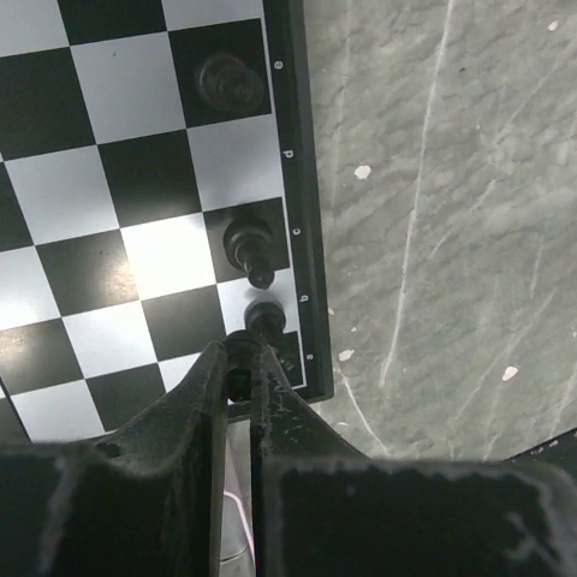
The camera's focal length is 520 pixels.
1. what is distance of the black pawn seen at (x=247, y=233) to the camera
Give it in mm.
202 mm
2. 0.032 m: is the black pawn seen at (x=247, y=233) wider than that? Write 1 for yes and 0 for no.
0
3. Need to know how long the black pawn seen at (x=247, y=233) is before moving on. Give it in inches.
1.0 in
